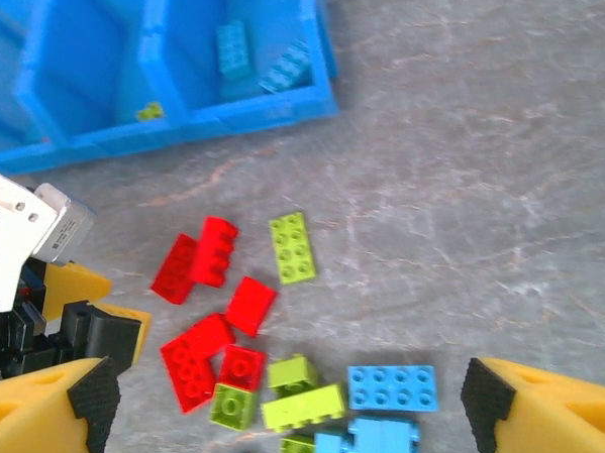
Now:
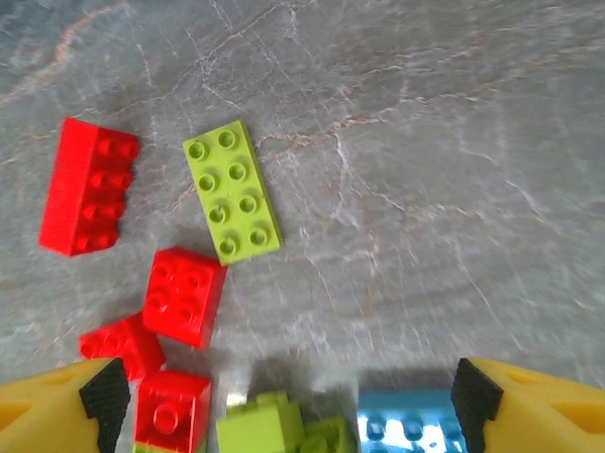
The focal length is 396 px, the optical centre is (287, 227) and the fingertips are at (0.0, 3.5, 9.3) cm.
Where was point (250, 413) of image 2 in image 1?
[287, 360]
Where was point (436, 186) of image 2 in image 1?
[398, 249]
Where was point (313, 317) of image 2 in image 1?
[329, 319]
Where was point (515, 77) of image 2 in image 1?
[436, 198]
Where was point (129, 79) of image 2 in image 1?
[246, 191]
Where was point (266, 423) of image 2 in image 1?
[296, 365]
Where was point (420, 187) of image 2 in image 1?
[390, 249]
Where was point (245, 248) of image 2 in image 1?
[296, 275]
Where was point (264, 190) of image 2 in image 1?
[309, 247]
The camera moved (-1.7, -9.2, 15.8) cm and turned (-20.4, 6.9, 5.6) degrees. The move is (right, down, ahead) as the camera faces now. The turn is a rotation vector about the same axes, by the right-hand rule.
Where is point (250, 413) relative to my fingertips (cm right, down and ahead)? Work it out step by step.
Match in image 1: (287, 360)
Lens distortion: small
Without the rotation = (287, 360) rotated by (20.4, -6.9, -5.6) degrees = (246, 216)
Shift in y = 216 - 413 = -197 px
Pixels from centre = 216 - 227 = -11 px
Depth = (focal length · move down - pixels from centre · move ahead) / shift = (396 · (-9.2) - (-11) · 15.8) / (-197) = (-3643.2 - (-173.8)) / (-197) = -3469.4 / (-197) = 17.6 cm
Right of the camera = (x - centre x) · depth / focal length = (250 - 287) · 17.6 / 396 = -1.6 cm
Down from the camera = (y - centre y) · depth / focal length = (413 - 227) · 17.6 / 396 = 8.3 cm
From the fingertips = (right, down, depth) - fingertips = (-1.6, 8.3, 17.6) - (0.0, 3.5, 9.3) = (-1.6, 4.8, 8.3) cm
Between the fingers? no
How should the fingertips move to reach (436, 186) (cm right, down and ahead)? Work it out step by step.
Match in image 1: (398, 249)
Lens distortion: small
Without the rotation = (398, 249) rotated by (20.4, -6.9, -5.6) degrees = (346, 97)
Shift in x = 346 - 436 = -90 px
Pixels from centre = 346 - 287 = 59 px
Depth = (focal length · move right - pixels from centre · move ahead) / shift = (396 · (-1.7) - 59 · 15.8) / (-90) = (-673.2 - 932.2) / (-90) = -1605.4 / (-90) = 17.8 cm
Right of the camera = (x - centre x) · depth / focal length = (436 - 287) · 17.8 / 396 = 6.7 cm
Down from the camera = (y - centre y) · depth / focal length = (186 - 227) · 17.8 / 396 = -1.8 cm
From the fingertips = (right, down, depth) - fingertips = (6.7, -1.8, 17.8) - (0.0, 3.5, 9.3) = (6.7, -5.3, 8.5) cm
Between the fingers? no
